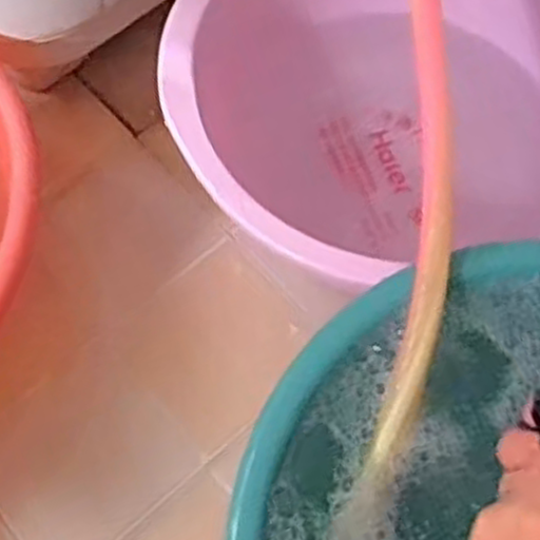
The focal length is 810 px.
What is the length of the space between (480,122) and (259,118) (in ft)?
0.755

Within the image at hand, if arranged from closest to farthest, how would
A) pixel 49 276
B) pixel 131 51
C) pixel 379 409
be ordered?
pixel 379 409 < pixel 49 276 < pixel 131 51

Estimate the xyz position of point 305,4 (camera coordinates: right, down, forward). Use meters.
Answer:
(0.033, -0.246, 0.732)

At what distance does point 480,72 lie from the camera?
2.532 ft

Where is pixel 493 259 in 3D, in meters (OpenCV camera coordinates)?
(0.153, -0.007, 0.553)

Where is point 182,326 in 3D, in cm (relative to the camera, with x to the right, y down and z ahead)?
(-8.0, 5.2, 75.1)

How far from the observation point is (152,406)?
70.7 centimetres

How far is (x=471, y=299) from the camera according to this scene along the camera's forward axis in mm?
550

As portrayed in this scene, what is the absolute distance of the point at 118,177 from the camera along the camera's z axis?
79.3cm

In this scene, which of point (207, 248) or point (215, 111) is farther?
point (207, 248)

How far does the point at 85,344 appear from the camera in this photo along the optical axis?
2.357ft

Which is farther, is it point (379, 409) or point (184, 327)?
point (184, 327)

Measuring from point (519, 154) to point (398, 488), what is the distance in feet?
1.280

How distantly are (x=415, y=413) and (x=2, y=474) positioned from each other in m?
0.354

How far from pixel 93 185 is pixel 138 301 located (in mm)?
125

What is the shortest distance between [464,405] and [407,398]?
0.127 feet

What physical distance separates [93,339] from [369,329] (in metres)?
0.284

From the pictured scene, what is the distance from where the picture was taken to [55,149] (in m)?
0.771

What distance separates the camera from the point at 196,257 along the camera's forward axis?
78.9 centimetres

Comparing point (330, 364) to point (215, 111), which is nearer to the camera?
point (330, 364)

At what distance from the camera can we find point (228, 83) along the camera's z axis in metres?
0.665

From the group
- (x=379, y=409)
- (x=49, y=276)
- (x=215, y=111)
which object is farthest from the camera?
(x=49, y=276)

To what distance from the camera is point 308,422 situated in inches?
20.50
